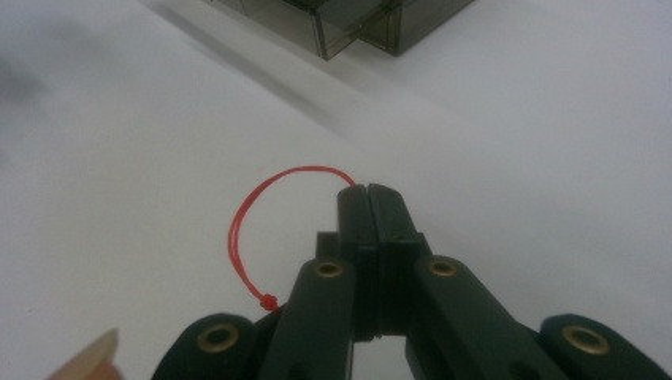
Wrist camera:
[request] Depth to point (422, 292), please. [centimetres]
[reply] 6.7
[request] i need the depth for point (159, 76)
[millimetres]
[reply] 264
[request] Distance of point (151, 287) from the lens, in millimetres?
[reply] 172
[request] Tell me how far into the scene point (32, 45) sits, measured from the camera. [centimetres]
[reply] 29.9
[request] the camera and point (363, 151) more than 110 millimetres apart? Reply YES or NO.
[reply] YES
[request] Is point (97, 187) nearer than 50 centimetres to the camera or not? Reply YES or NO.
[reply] YES
